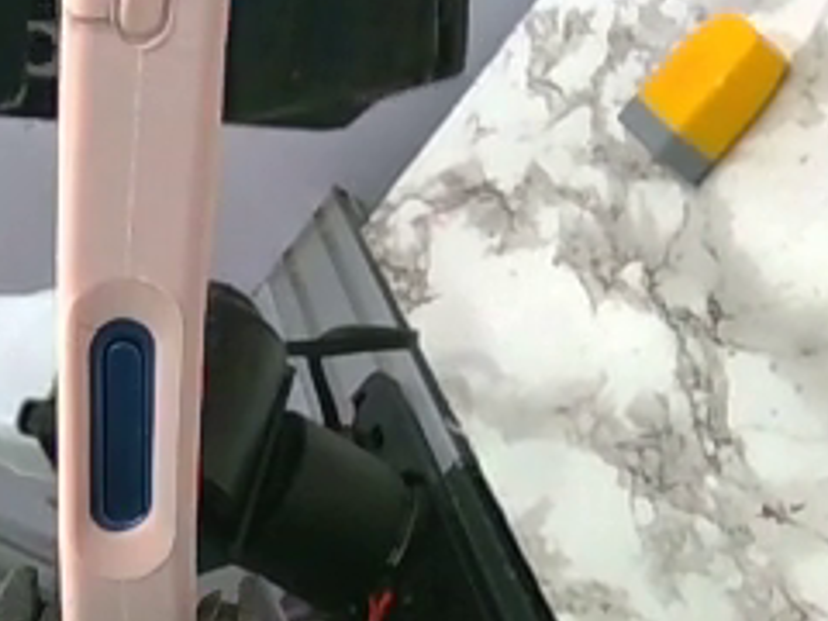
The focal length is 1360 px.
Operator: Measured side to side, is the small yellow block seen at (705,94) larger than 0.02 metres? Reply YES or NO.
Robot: YES.
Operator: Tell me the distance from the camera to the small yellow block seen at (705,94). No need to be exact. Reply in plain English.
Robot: In this image, the depth of the small yellow block seen at (705,94) is roughly 0.46 metres.
